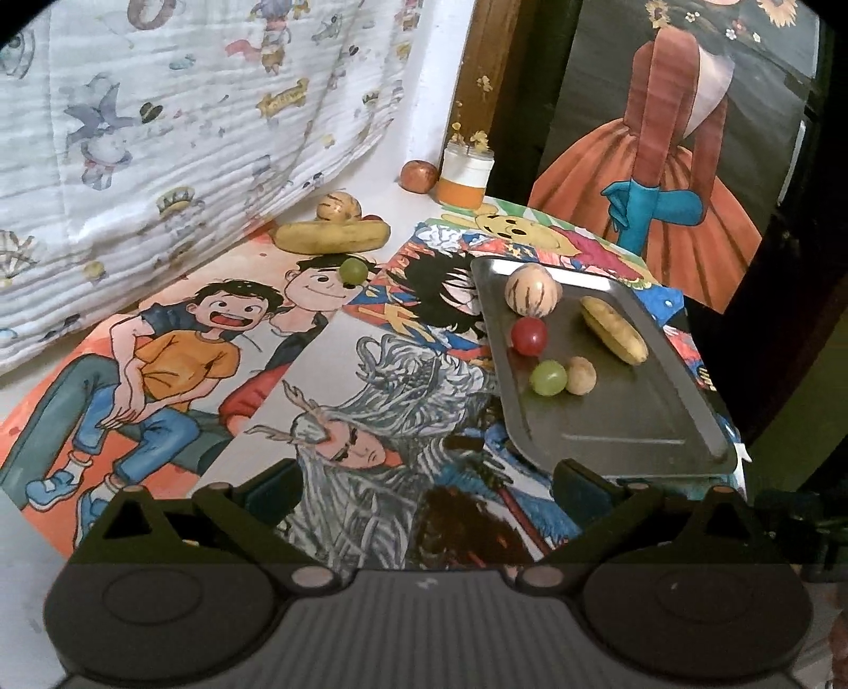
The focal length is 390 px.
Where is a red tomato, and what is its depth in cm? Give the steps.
Pixel: (528, 336)
Endpoints: (529, 316), (529, 355)
Span in the image = 355 - 316 = 39 px
True span ≈ 3.1 cm
Depth = focal length · true span / span in the image = 390 · 3.1 / 39 = 31.0 cm
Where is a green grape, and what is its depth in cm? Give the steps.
Pixel: (549, 379)
Endpoints: (548, 360), (548, 396)
Span in the image = 396 - 360 = 36 px
True span ≈ 2.5 cm
Depth = focal length · true span / span in the image = 390 · 2.5 / 36 = 27.1 cm
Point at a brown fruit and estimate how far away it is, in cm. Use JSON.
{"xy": [419, 175], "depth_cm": 60.9}
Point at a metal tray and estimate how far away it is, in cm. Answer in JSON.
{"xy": [646, 422], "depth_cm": 26.9}
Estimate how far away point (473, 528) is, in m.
0.173
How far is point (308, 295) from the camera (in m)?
0.316
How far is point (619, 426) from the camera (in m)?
0.261
